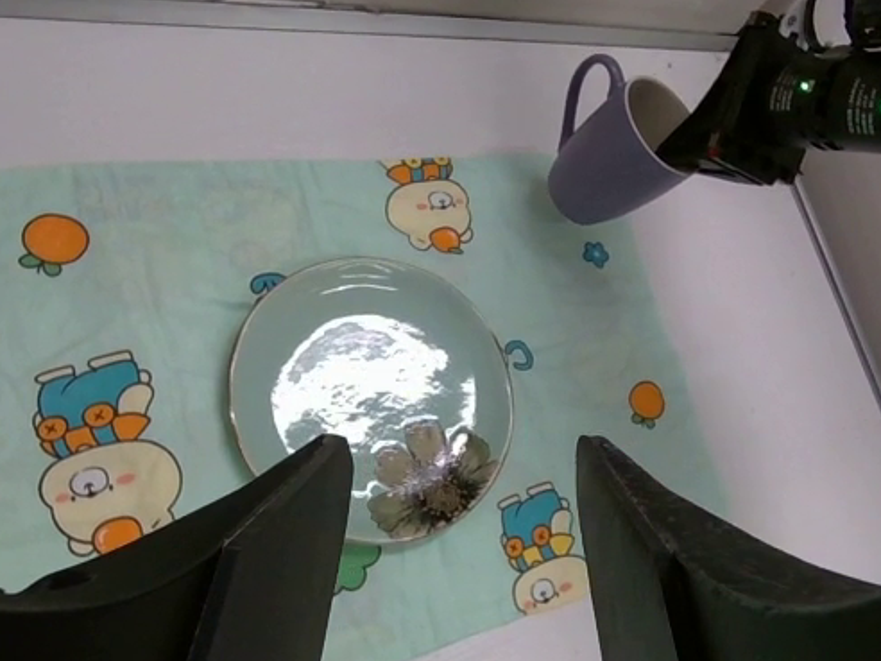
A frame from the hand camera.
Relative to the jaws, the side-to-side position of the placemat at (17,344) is twenty-seven centimetres left.
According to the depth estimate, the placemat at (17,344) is forty centimetres from the camera.
